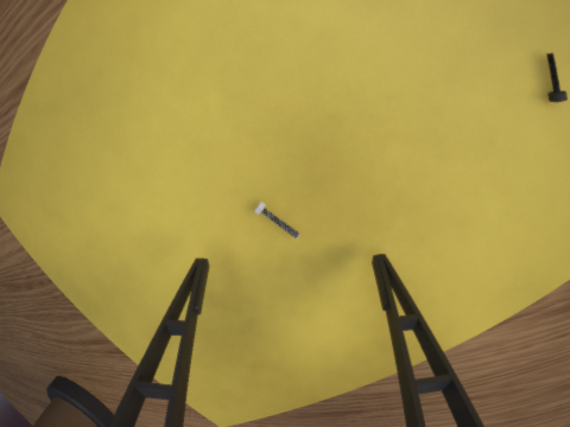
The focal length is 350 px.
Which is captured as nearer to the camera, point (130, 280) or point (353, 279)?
point (353, 279)

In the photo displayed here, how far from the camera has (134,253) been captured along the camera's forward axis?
16.7 centimetres

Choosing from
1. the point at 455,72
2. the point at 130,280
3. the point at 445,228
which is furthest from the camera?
the point at 130,280

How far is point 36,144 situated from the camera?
6.06 inches

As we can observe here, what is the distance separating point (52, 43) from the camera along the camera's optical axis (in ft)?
0.41

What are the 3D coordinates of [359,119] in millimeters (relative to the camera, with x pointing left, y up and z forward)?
(-25, 32, 114)

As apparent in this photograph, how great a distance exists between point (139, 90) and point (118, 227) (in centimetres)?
7.2

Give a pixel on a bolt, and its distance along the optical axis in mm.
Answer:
(276,220), 135 mm

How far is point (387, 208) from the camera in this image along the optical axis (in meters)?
0.12

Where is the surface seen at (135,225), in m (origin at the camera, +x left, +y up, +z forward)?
(0.073, -0.006, 0.159)

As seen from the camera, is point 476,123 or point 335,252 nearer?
point 476,123

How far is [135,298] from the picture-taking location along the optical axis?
18.4 cm

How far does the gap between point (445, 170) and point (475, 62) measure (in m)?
0.04

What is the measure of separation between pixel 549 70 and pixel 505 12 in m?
0.03

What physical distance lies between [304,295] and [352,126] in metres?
0.08

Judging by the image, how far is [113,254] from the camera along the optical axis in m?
0.17

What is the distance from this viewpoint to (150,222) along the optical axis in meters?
0.15

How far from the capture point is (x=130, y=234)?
162 millimetres
